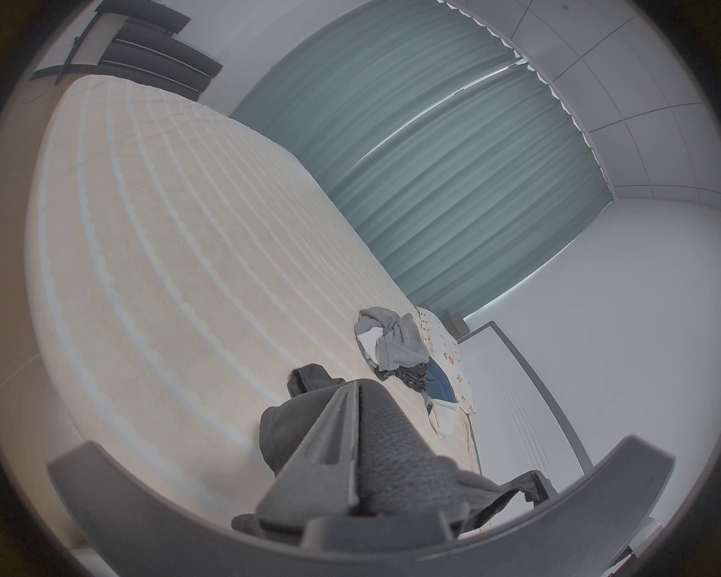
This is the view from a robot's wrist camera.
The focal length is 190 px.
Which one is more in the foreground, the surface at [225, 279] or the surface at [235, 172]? surface at [225, 279]
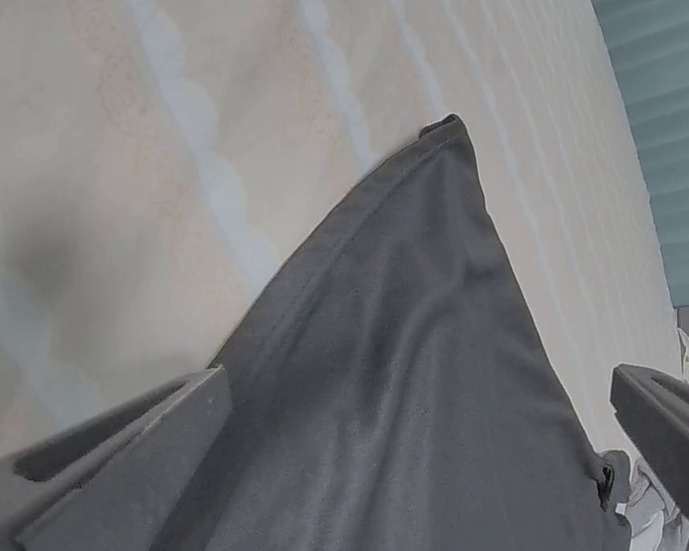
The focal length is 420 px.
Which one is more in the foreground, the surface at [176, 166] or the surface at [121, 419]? surface at [121, 419]
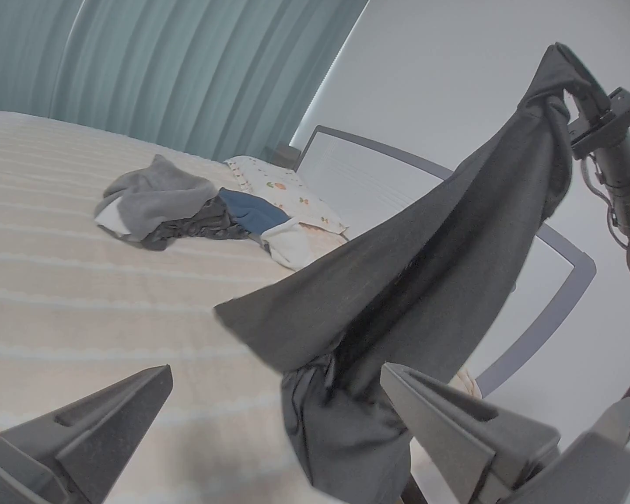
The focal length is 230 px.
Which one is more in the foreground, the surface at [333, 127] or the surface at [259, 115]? surface at [333, 127]
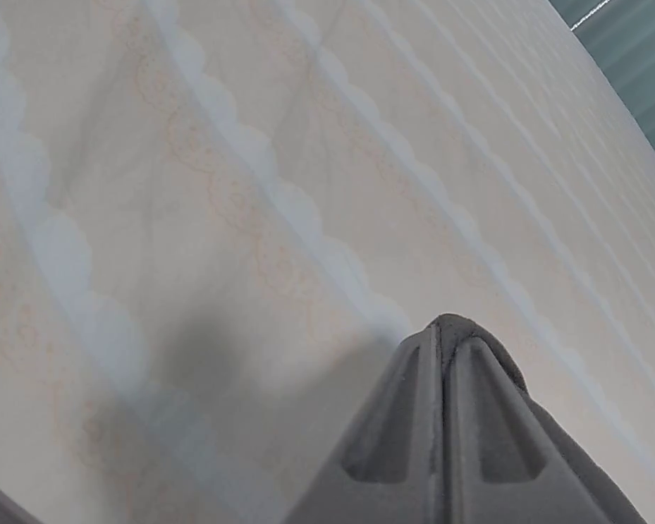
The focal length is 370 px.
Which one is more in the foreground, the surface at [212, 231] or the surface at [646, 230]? surface at [212, 231]
